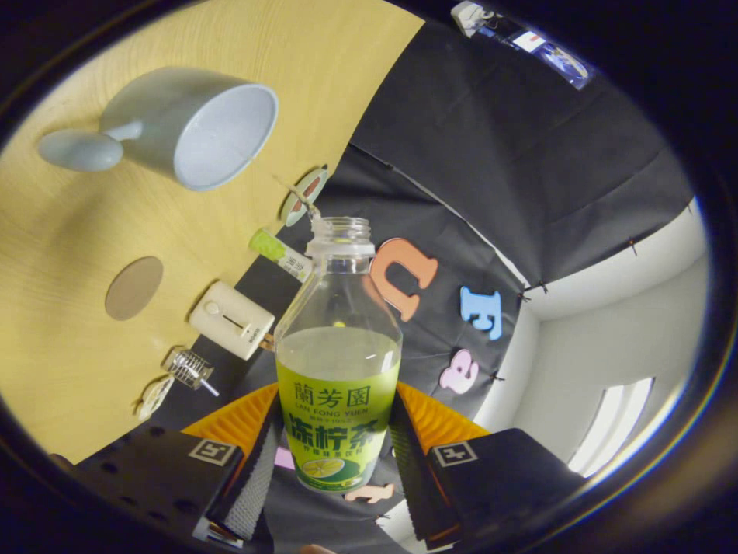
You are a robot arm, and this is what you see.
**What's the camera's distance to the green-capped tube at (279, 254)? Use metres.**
It's roughly 0.555m from the lens.

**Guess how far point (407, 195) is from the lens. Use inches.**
43.0in from the camera.

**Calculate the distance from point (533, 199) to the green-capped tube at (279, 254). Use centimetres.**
approx 114.6cm

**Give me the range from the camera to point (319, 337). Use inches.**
3.8in or so.

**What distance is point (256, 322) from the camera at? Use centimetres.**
It's roughly 47.3cm from the lens.

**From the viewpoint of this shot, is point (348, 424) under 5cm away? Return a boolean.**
False

